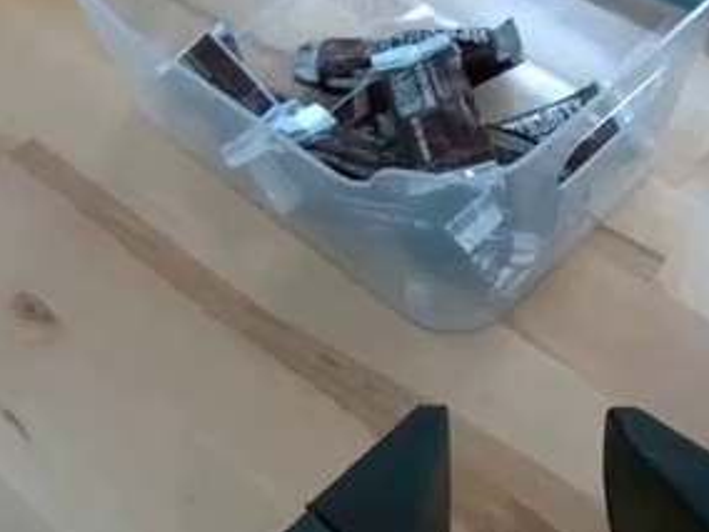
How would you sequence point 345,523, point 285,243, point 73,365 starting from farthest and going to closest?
point 285,243 > point 73,365 > point 345,523

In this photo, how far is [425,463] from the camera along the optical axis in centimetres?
8.5

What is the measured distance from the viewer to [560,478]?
0.225m

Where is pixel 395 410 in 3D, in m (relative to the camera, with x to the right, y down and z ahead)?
(0.013, 0.044, 0.245)

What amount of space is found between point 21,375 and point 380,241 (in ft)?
0.395

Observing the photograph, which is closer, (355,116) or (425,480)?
(425,480)

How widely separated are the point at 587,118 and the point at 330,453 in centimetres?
11.9

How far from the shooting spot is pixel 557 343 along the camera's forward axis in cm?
25.2

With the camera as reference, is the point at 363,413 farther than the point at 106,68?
No

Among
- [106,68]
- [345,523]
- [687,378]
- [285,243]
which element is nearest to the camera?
[345,523]

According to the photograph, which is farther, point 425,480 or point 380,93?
point 380,93

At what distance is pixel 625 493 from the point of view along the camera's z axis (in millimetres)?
92

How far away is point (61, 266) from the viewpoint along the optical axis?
11.51 inches

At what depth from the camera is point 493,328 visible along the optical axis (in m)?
0.259

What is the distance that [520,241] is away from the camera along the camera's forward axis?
24.3 cm

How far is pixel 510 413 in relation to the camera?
24.0cm

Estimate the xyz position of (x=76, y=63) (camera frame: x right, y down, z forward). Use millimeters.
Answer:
(-112, -82, 357)

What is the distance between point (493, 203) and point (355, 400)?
0.077 metres

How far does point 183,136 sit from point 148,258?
50 mm

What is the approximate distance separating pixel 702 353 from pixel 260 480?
141mm

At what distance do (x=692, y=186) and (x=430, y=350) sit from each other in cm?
11.8

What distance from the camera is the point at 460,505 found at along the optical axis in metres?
0.224

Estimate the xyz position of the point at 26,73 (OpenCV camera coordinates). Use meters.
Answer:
(-0.131, -0.077, 0.356)
